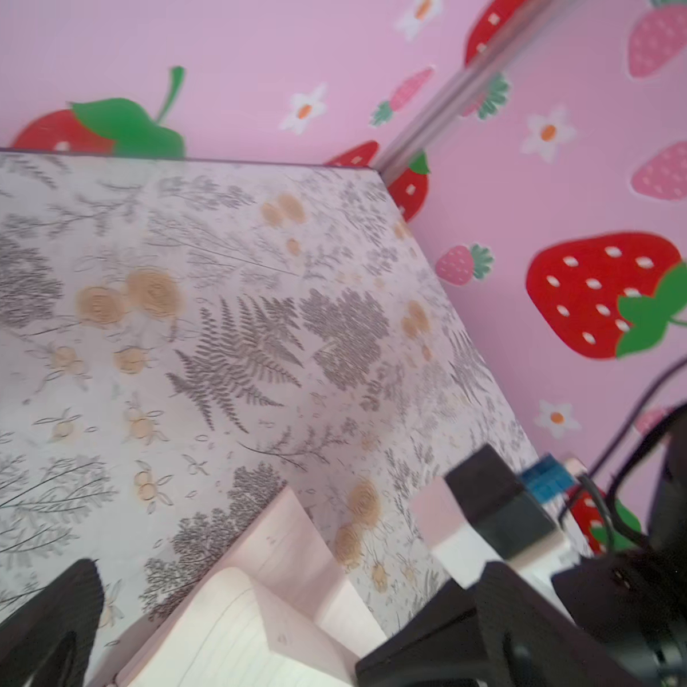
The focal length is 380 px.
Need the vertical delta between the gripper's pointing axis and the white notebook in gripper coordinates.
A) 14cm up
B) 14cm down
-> B
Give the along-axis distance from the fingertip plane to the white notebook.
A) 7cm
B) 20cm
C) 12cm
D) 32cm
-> A
